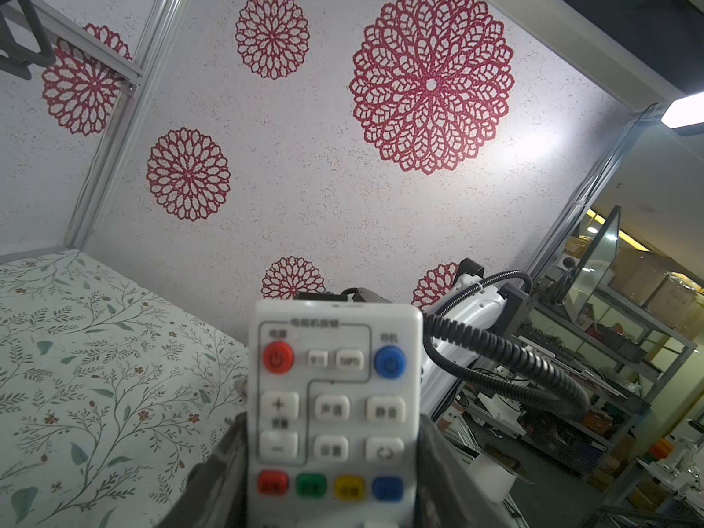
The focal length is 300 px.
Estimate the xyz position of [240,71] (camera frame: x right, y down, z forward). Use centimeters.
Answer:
(-26.1, -42.0, 67.0)

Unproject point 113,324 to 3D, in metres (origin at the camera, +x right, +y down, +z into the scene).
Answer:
(-0.461, 0.109, 0.541)

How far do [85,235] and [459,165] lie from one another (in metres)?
0.95

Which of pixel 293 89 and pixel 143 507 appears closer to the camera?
pixel 143 507

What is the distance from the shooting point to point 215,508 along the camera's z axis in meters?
0.06

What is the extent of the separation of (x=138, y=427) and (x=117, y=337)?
0.19 meters

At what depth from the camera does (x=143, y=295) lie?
66.6cm

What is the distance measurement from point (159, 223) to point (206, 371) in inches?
15.04

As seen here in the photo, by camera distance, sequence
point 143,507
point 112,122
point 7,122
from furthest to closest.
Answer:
point 112,122, point 7,122, point 143,507

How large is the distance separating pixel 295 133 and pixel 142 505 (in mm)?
684

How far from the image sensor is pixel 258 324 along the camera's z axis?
79mm

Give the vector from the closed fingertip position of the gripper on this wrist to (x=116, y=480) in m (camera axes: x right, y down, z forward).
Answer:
(-0.282, 0.199, 0.251)

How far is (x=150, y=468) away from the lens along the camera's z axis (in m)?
0.38

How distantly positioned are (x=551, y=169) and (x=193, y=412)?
926 mm

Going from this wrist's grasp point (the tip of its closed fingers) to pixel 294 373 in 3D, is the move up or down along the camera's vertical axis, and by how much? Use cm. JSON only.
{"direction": "up", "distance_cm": 2.2}

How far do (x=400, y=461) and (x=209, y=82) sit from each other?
2.688 feet

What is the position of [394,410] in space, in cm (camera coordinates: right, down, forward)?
(1.1, 3.7, 8.1)

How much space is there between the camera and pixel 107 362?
0.47 metres

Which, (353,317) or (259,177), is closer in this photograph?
(353,317)

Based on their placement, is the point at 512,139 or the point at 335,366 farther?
the point at 512,139

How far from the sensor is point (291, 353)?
79 mm

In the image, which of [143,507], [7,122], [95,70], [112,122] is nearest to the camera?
[143,507]

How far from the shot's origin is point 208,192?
717mm

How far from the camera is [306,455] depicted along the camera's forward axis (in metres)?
0.08

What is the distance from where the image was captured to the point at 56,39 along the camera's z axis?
46.5 cm

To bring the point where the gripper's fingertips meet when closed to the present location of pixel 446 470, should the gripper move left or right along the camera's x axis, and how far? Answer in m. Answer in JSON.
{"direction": "right", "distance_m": 0.029}

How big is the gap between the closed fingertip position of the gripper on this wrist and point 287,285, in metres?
0.70
